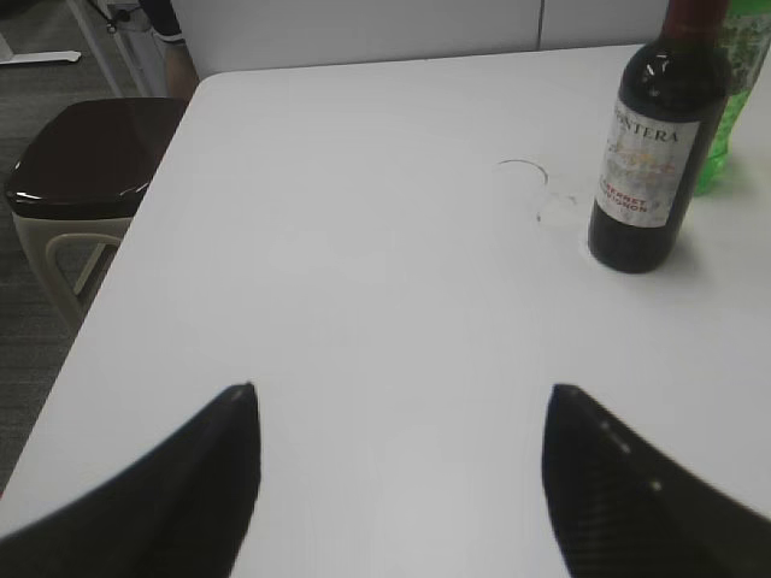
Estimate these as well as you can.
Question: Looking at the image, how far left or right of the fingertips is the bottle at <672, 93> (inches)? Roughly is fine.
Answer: Roughly 6 inches to the right.

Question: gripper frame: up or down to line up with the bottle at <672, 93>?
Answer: The gripper should go up.

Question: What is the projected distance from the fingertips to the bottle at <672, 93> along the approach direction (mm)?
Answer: About 242 millimeters along the axis.

